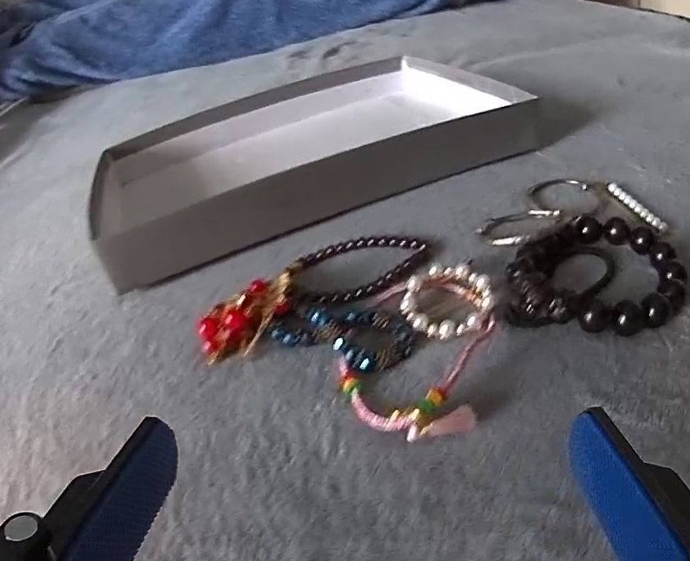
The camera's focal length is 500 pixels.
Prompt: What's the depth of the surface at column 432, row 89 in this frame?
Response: 42.3 cm.

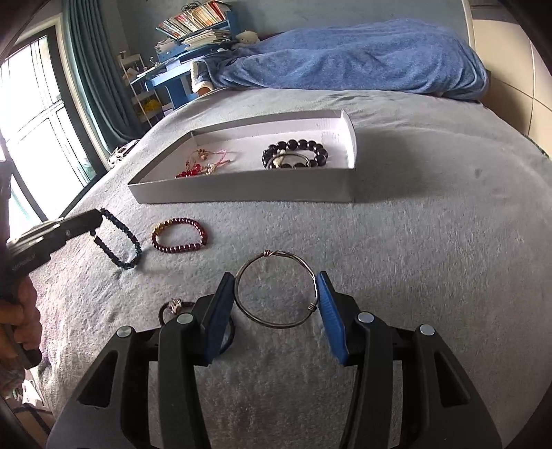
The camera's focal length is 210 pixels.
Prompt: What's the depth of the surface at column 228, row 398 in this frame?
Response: 9.0 cm.

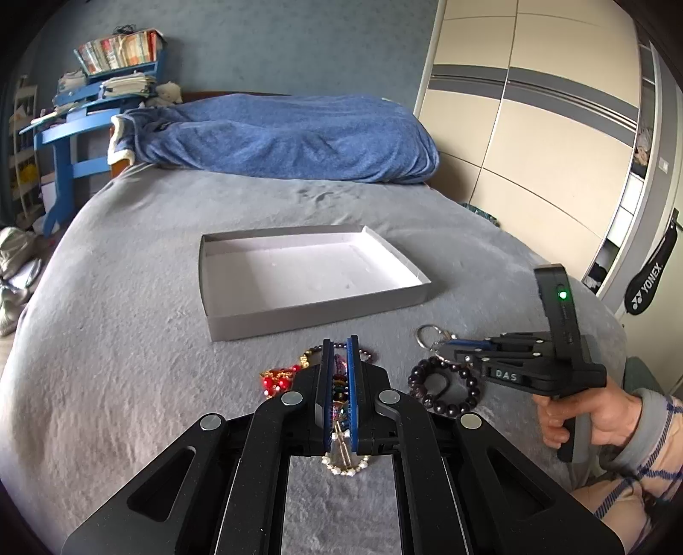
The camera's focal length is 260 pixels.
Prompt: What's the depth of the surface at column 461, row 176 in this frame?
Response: 154.8 cm.

